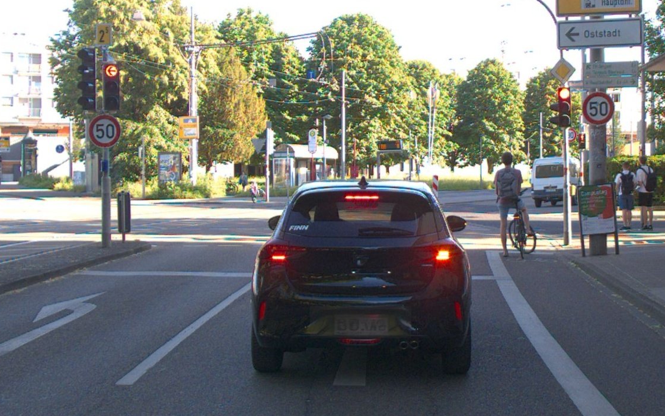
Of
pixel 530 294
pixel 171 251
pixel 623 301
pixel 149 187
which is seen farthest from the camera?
pixel 149 187

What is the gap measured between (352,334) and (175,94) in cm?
5415

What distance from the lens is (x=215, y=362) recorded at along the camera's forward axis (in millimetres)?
7867

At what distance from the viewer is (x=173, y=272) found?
1451 centimetres

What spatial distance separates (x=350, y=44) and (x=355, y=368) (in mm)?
67212

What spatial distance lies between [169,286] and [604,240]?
1161 centimetres

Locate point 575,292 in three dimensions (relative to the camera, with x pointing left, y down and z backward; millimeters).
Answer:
(-3151, 1040, -12243)

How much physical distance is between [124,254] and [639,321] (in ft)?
32.9

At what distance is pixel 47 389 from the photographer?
6932 mm

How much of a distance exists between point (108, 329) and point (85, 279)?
14.4 ft

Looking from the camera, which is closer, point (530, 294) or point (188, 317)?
point (188, 317)

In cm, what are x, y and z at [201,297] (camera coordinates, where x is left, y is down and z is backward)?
(160, 104, -1192)

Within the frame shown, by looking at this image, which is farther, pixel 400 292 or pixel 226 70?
pixel 226 70

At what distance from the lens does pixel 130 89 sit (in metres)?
62.3

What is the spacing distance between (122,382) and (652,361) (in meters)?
4.25

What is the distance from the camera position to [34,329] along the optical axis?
9286 millimetres

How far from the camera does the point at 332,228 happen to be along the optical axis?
7082 mm

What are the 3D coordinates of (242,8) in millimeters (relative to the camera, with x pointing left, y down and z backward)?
(7216, -15232, -76881)

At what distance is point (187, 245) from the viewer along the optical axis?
19.7 meters

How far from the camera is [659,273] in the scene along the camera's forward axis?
42.8 ft

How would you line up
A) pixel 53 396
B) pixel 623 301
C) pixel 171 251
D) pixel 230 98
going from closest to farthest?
pixel 53 396 < pixel 623 301 < pixel 171 251 < pixel 230 98

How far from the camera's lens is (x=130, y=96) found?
59437 millimetres
